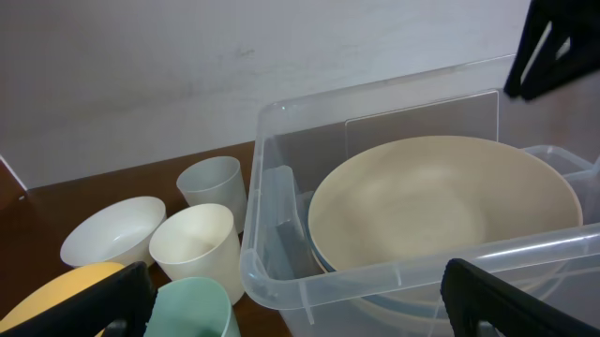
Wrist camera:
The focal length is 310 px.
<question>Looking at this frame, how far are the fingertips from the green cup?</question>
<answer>0.178 m</answer>
